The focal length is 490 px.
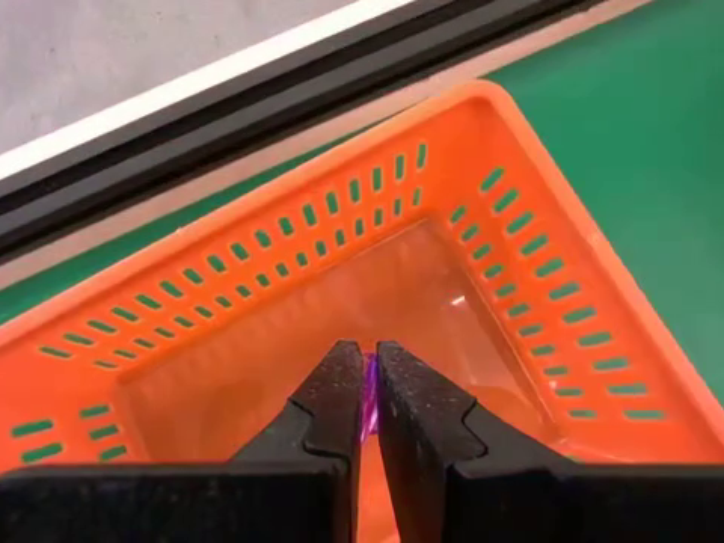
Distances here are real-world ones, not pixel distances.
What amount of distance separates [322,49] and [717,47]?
0.147m

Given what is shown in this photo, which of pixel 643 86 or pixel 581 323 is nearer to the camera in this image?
pixel 581 323

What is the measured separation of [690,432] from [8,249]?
0.215m

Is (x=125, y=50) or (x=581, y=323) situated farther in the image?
(x=125, y=50)

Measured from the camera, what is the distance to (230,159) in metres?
0.179

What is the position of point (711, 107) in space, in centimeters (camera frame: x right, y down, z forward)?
(12.6, -5.9, 18.7)

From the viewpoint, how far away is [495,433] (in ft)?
0.219

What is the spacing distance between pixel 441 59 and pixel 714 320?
13.1 cm

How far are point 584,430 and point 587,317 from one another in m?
0.040

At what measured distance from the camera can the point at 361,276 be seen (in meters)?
0.167

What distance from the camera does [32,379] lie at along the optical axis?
122 mm

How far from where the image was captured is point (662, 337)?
11.1 centimetres

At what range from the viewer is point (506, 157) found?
0.127m

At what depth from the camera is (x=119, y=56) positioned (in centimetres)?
111.8

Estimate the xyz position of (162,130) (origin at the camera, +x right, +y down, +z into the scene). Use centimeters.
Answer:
(-7.4, -5.2, 17.5)

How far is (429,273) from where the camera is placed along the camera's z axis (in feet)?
0.550

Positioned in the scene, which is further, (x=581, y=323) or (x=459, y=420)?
(x=581, y=323)

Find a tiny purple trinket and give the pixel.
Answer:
(368, 406)
